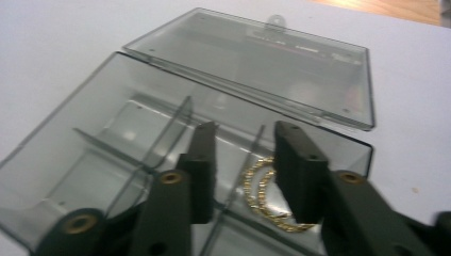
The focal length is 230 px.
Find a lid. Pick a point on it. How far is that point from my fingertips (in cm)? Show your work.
Where the fingertips would meet: pixel (243, 141), depth ≈ 11.2 cm
Lid: pixel (255, 59), depth ≈ 22.0 cm
Ahead = object depth - fingertip depth = 22.0 - 11.2 = 10.8 cm
Right of the fingertips ≈ 2.0 cm
Down from the fingertips ≈ -7.2 cm
Total distance = √(ahead² + right² + down²) = √(10.8² + 2.0² + (-7.2)²) = 13.1 cm
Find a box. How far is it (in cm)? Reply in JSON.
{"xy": [80, 144], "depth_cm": 18.0}
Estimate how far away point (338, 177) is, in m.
0.069
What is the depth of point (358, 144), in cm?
12.8
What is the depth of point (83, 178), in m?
0.168
